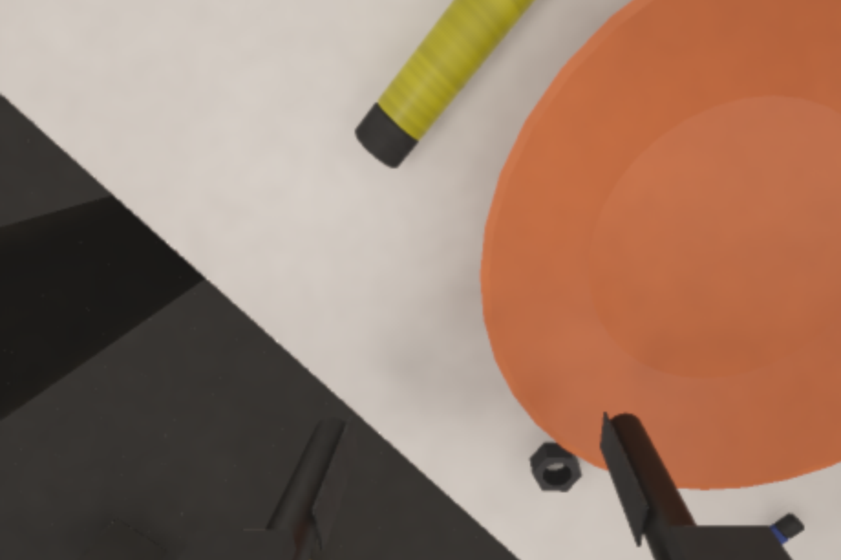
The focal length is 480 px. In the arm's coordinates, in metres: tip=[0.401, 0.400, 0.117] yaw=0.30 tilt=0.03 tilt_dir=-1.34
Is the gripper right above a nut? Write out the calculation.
Nut: pixel (558, 474)
Spot straight below the gripper: (476, 363)
Gap right in the image ≈ 0.036 m
Gap up in the image ≈ -0.056 m
Image right, in the arm's axes = (cos(yaw), sin(yaw)) = (cos(0.30), sin(0.30)) = (0.955, 0.296)
Image up, in the arm's axes = (-sin(yaw), cos(yaw)) = (-0.296, 0.955)
Move = gap right * image right + gap up * image up = 0.036 * (0.955, 0.296) + (-0.056) * (-0.296, 0.955) = (0.051, -0.043) m
New position = tip + move = (0.401, 0.400) + (0.051, -0.043) = (0.452, 0.357) m
Distance to move = sqrt(0.051^2 + (-0.043)^2) = 0.067 m
Lined up (within 0.02 m)? 0.067 >= 0.02, so no
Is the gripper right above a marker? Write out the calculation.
Marker: pixel (447, 63)
Spot straight below the gripper: (476, 363)
Gap right in the image ≈ -0.007 m
Gap up in the image ≈ 0.108 m
Image right, in the arm's axes = (cos(yaw), sin(yaw)) = (cos(0.30), sin(0.30)) = (0.955, 0.296)
Image up, in the arm's axes = (-sin(yaw), cos(yaw)) = (-0.296, 0.955)
Move = gap right * image right + gap up * image up = -0.007 * (0.955, 0.296) + 0.108 * (-0.296, 0.955) = (-0.039, 0.101) m
New position = tip + move = (0.401, 0.400) + (-0.039, 0.101) = (0.362, 0.501) m
Distance to move = sqrt((-0.039)^2 + 0.101^2) = 0.108 m
Lined up (within 0.02 m)? 0.108 >= 0.02, so no
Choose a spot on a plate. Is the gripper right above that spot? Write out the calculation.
Plate: pixel (728, 227)
Spot straight below the gripper: (476, 363)
Gap right in the image ≈ 0.089 m
Gap up in the image ≈ 0.056 m
Image right, in the arm's axes = (cos(yaw), sin(yaw)) = (cos(0.30), sin(0.30)) = (0.955, 0.296)
Image up, in the arm's axes = (-sin(yaw), cos(yaw)) = (-0.296, 0.955)
Move = gap right * image right + gap up * image up = 0.089 * (0.955, 0.296) + 0.056 * (-0.296, 0.955) = (0.068, 0.080) m
New position = tip + move = (0.401, 0.400) + (0.068, 0.080) = (0.469, 0.480) m
Distance to move = sqrt(0.068^2 + 0.080^2) = 0.105 m
Lined up (within 0.02 m)? 0.105 >= 0.02, so no
